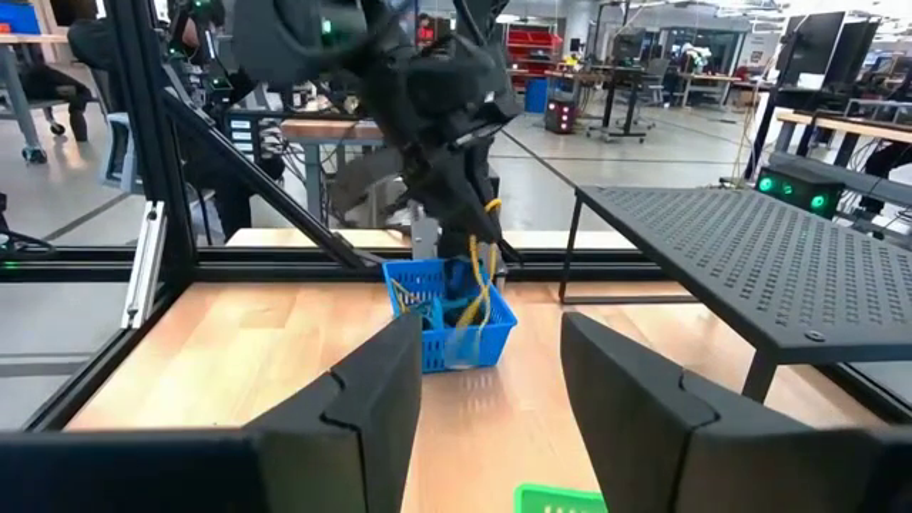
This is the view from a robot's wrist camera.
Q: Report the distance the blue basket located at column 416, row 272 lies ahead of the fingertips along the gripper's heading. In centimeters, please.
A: 41.4 cm.
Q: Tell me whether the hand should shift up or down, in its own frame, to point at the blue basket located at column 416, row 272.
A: Down.
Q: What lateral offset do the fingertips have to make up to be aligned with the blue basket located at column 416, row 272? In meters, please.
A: 0.056 m left.
